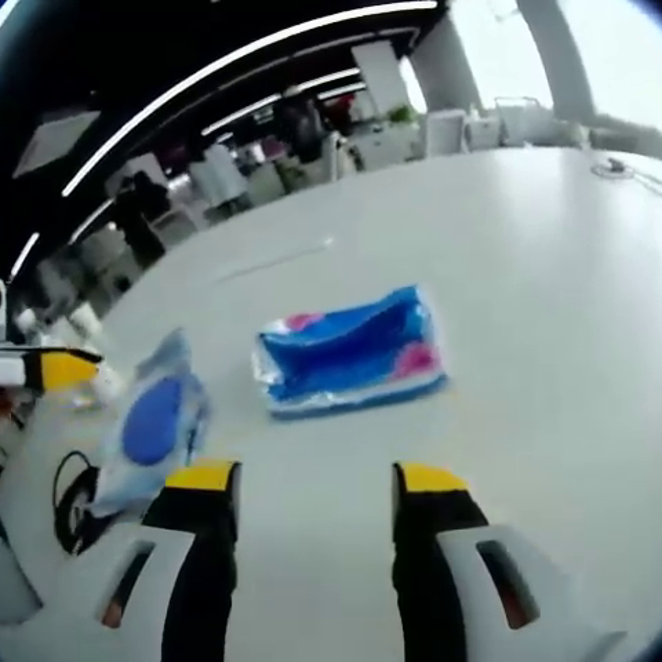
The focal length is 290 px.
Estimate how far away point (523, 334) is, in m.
0.179
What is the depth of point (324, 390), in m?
0.209
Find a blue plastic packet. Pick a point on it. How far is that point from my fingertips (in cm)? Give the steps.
Where the fingertips would meet: at (336, 455), depth ≈ 12.8 cm
Blue plastic packet: at (370, 355), depth ≈ 21.6 cm
Forward = object depth − fingertip depth = 21.6 − 12.8 = 8.8 cm
Right of the fingertips ≈ 3.3 cm
Down from the fingertips ≈ -4.1 cm
Distance = √(forward² + right² + down²) = √(8.8² + 3.3² + (-4.1)²) = 10.3 cm
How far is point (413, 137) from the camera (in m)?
2.494
